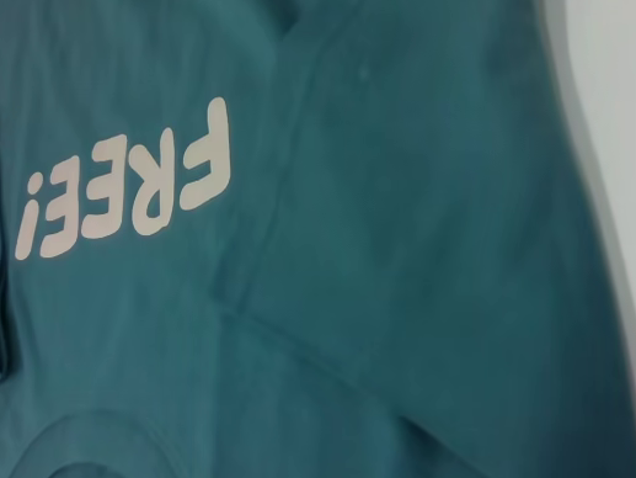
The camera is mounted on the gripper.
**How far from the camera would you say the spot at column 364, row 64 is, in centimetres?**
28.4

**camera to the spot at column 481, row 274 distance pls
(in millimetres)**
232

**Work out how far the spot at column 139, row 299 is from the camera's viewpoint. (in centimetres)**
34.9

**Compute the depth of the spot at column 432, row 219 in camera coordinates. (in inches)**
9.9

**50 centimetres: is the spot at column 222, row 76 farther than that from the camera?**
nope

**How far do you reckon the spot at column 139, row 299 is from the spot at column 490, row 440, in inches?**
7.5

